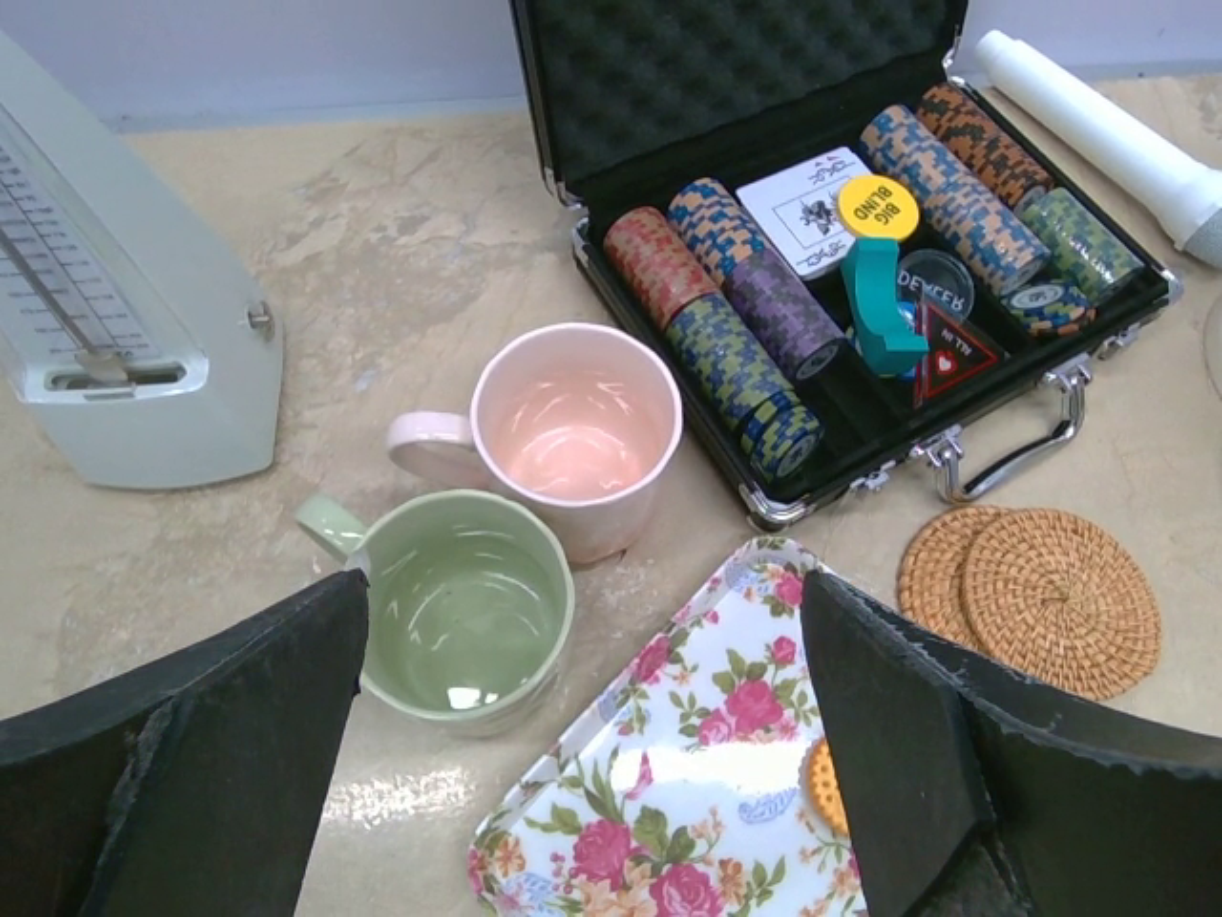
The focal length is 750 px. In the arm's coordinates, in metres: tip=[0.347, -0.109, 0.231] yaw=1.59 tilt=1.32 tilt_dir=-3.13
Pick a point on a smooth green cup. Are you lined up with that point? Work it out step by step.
Smooth green cup: pixel (468, 574)
Going straight down, the gripper lands at: (581, 728)
Offset right in the image ≈ -0.055 m
Offset up in the image ≈ 0.068 m
Image right, in the arm's axes = (cos(yaw), sin(yaw)) = (cos(1.59), sin(1.59)) = (-0.019, 1.000)
Image up, in the arm's axes = (-sin(yaw), cos(yaw)) = (-1.000, -0.019)
Move = offset right · image right + offset up · image up = -0.055 · (-0.019, 1.000) + 0.068 · (-1.000, -0.019) = (-0.067, -0.056) m
Target = tip + move = (0.347, -0.109) + (-0.067, -0.056) = (0.280, -0.165) m
Distance to move = √((-0.067)² + (-0.056)²) = 0.087 m
Lined up (within 0.02 m)? 0.087 ≥ 0.02, so no
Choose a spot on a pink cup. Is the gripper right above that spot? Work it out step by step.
Pink cup: pixel (569, 430)
Going straight down, the gripper lands at: (581, 728)
Offset right in the image ≈ -0.010 m
Offset up in the image ≈ 0.147 m
Image right, in the arm's axes = (cos(yaw), sin(yaw)) = (cos(1.59), sin(1.59)) = (-0.019, 1.000)
Image up, in the arm's axes = (-sin(yaw), cos(yaw)) = (-1.000, -0.019)
Move = offset right · image right + offset up · image up = -0.010 · (-0.019, 1.000) + 0.147 · (-1.000, -0.019) = (-0.147, -0.013) m
Target = tip + move = (0.347, -0.109) + (-0.147, -0.013) = (0.200, -0.122) m
Distance to move = √((-0.147)² + (-0.013)²) = 0.148 m
Lined up (within 0.02 m)? 0.148 ≥ 0.02, so no
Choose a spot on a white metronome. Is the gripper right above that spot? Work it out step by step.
White metronome: pixel (142, 342)
Going straight down, the gripper lands at: (581, 728)
Offset right in the image ≈ -0.191 m
Offset up in the image ≈ 0.143 m
Image right, in the arm's axes = (cos(yaw), sin(yaw)) = (cos(1.59), sin(1.59)) = (-0.019, 1.000)
Image up, in the arm's axes = (-sin(yaw), cos(yaw)) = (-1.000, -0.019)
Move = offset right · image right + offset up · image up = -0.191 · (-0.019, 1.000) + 0.143 · (-1.000, -0.019) = (-0.139, -0.194) m
Target = tip + move = (0.347, -0.109) + (-0.139, -0.194) = (0.208, -0.303) m
Distance to move = √((-0.139)² + (-0.194)²) = 0.239 m
Lined up (within 0.02 m)? 0.239 ≥ 0.02, so no
